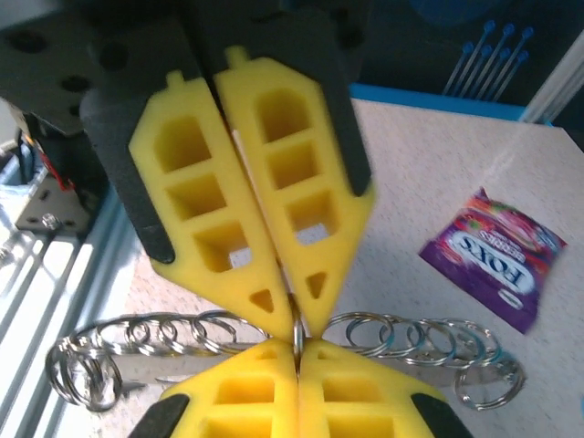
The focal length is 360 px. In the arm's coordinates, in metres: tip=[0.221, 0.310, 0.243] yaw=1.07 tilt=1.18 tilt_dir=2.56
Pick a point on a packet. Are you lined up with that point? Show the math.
Packet: pixel (494, 251)
Where the gripper would land if it went straight down: (298, 355)
Offset right in the picture ≈ 0.271 m
Offset up in the picture ≈ 0.210 m
Picture right, in the arm's axes = (cos(yaw), sin(yaw)) = (cos(1.07), sin(1.07)) = (0.480, 0.877)
Picture up, in the arm's axes = (-sin(yaw), cos(yaw)) = (-0.877, 0.480)
Move = offset right · picture right + offset up · picture up = 0.271 · (0.480, 0.877) + 0.210 · (-0.877, 0.480) = (-0.054, 0.338) m
Goal = tip + move = (0.221, 0.310) + (-0.054, 0.338) = (0.167, 0.648) m
Distance to move = √((-0.054)² + 0.338²) = 0.342 m
Lined up (within 0.02 m)? 0.342 ≥ 0.02, so no
